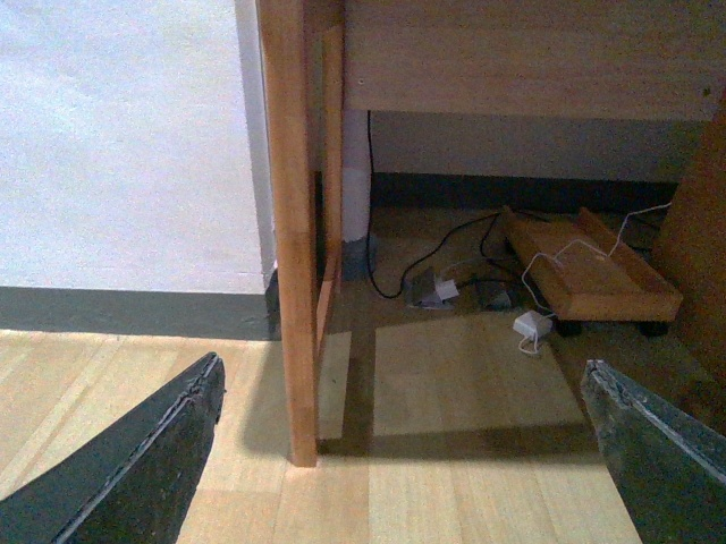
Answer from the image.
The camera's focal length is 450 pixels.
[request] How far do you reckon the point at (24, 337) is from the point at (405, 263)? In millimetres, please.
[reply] 812 mm
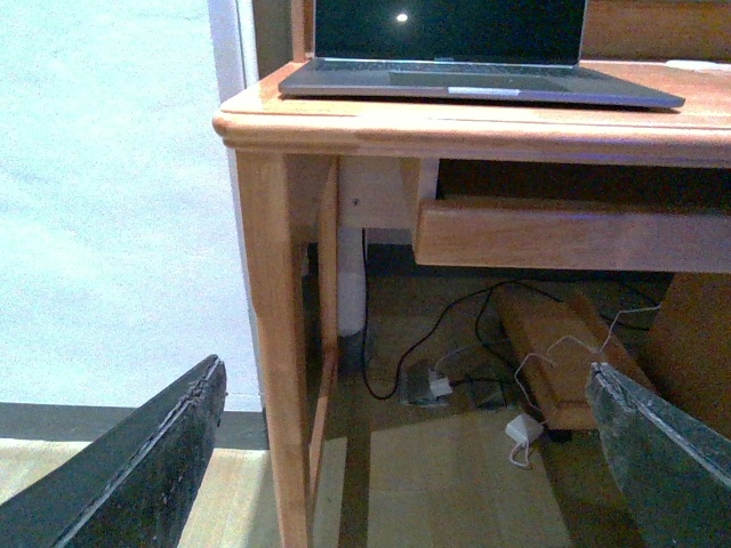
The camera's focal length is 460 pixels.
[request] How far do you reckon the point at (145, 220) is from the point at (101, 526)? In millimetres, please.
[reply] 676 mm
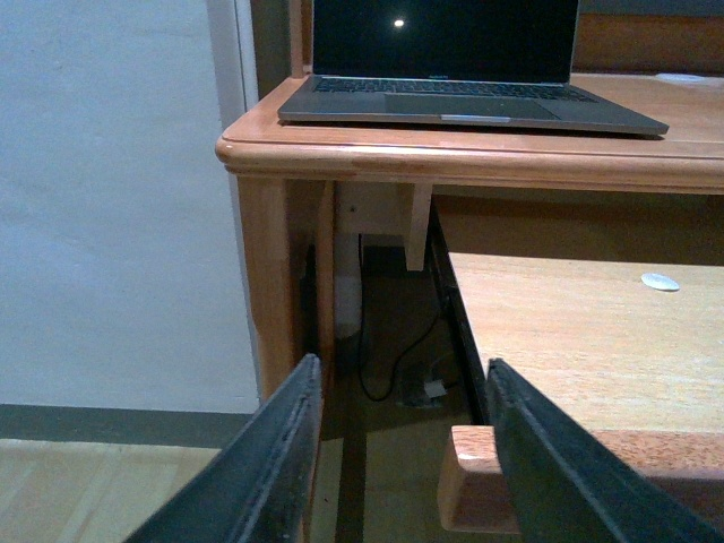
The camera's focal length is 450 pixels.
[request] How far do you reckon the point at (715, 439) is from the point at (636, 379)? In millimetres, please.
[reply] 63 mm
